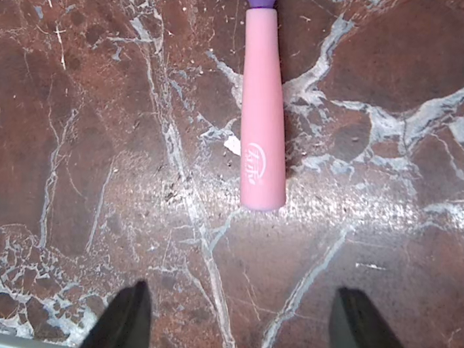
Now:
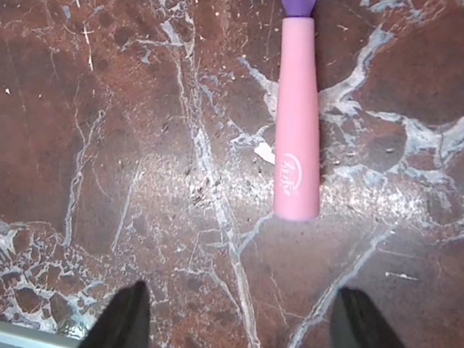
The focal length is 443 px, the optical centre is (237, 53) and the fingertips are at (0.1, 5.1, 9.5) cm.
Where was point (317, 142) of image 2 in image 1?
[281, 132]
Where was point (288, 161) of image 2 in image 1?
[252, 150]
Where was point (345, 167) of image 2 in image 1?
[312, 157]
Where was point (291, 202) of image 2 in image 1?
[256, 191]
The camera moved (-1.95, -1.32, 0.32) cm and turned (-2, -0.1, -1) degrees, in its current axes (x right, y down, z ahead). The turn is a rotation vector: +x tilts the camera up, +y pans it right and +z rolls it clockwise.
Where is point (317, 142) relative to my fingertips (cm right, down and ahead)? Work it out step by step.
Match in image 1: (281, 132)
Lens distortion: small
With the camera's turn undone = (281, 132) rotated by (2, 0.1, 1) degrees = (280, 117)
Disparity in x = 280 - 317 = -37 px
Pixels from centre = 280 - 237 = 43 px
Depth = (focal length * move right - pixels from centre * move ahead) / disparity = (443 * (-1.95) - 43 * 0.32) / (-37) = (-863.85 - 13.76) / (-37) = -877.61 / (-37) = 23.7 cm
Right of the camera: about 4.2 cm
Down from the camera: about 4.4 cm
Offset = (right, down, depth) - fingertips = (4.2, 4.4, 23.7) - (0.1, 5.1, 9.5) = (4.1, -0.7, 14.2) cm
Would closing now pinch that exact spot? no
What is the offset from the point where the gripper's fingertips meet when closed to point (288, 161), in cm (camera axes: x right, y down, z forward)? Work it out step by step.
Match in image 1: (252, 150)
Lens distortion: small
With the camera's turn undone = (252, 150) rotated by (2, 0.1, 1) degrees = (251, 134)
Disparity in x = 251 - 288 = -37 px
Pixels from centre = 251 - 237 = 14 px
Depth = (focal length * move right - pixels from centre * move ahead) / disparity = (443 * (-1.95) - 14 * 0.32) / (-37) = (-863.85 - 4.48) / (-37) = -868.33 / (-37) = 23.5 cm
Right of the camera: about 2.7 cm
Down from the camera: about 5.3 cm
Offset = (right, down, depth) - fingertips = (2.7, 5.3, 23.5) - (0.1, 5.1, 9.5) = (2.6, 0.2, 14.0) cm
Would closing now pinch that exact spot? no
